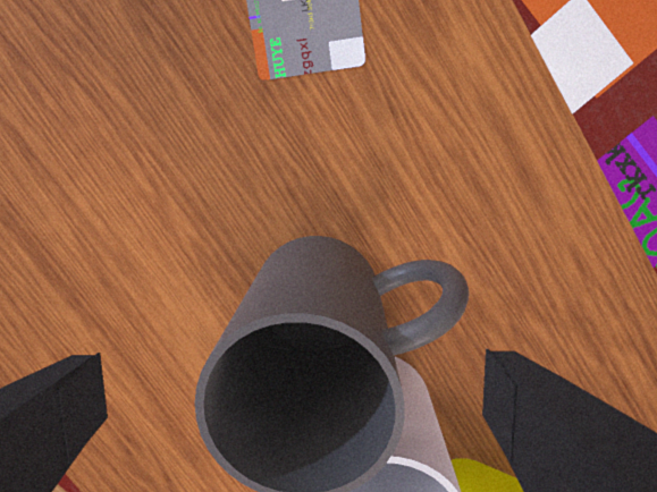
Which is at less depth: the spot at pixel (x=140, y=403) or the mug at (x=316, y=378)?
The mug at (x=316, y=378)

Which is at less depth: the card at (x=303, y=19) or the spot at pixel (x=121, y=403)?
The card at (x=303, y=19)

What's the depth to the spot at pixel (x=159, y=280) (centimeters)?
26.5 cm

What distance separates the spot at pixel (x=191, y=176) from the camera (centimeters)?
25.0 cm

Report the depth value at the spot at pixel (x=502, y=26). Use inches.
9.0 in

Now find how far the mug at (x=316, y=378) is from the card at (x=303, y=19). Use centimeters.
17.8 cm

